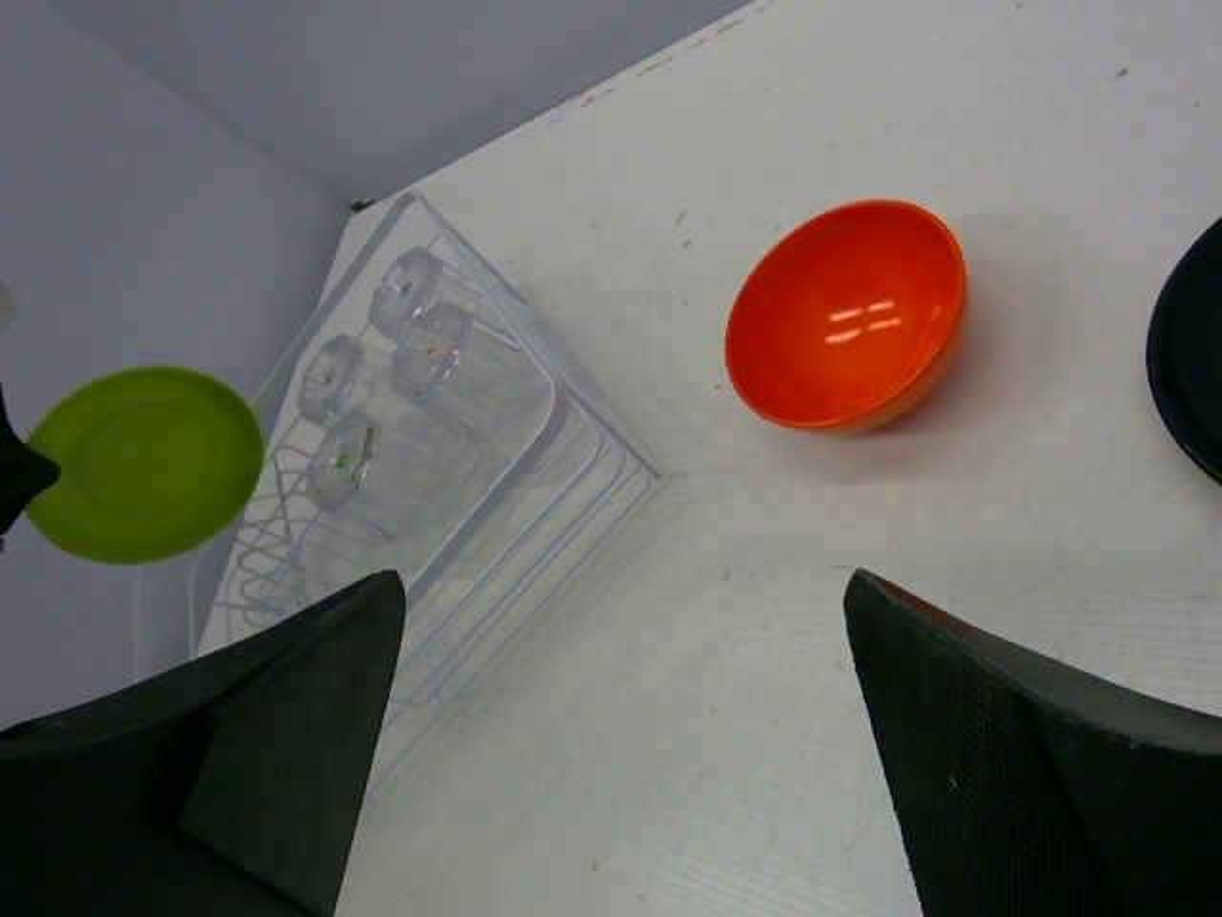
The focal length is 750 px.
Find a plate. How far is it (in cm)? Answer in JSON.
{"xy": [144, 465], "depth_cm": 49.6}
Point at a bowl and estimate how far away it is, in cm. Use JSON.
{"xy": [850, 316], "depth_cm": 35.9}
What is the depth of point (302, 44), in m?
0.717
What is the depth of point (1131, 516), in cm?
27.8
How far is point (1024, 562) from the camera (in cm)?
29.7
